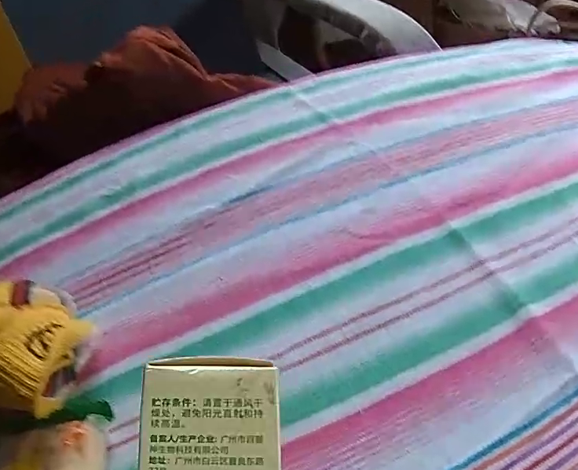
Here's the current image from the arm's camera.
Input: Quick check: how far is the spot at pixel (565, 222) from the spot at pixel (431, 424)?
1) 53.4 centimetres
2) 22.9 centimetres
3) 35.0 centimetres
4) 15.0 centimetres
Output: 4
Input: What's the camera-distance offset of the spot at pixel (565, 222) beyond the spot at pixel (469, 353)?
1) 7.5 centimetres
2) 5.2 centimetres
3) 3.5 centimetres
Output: 2
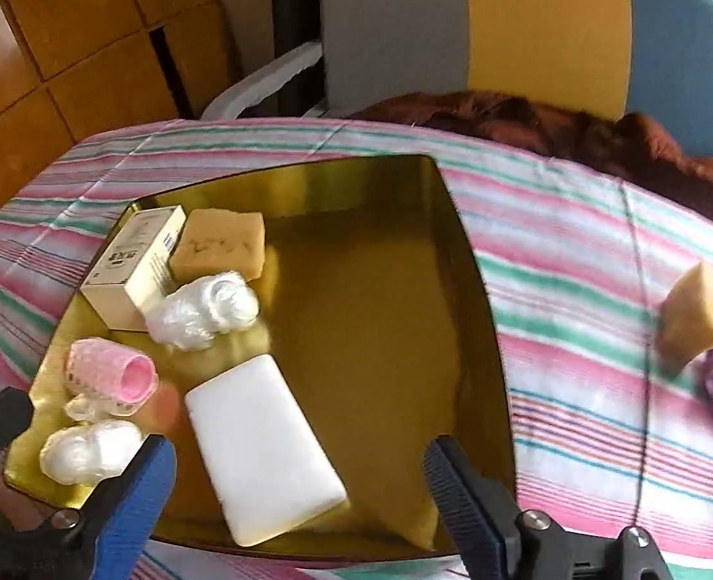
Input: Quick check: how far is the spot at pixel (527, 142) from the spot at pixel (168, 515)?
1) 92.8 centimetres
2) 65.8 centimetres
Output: 2
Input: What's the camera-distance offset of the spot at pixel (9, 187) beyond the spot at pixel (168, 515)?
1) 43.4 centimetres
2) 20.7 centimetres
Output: 1
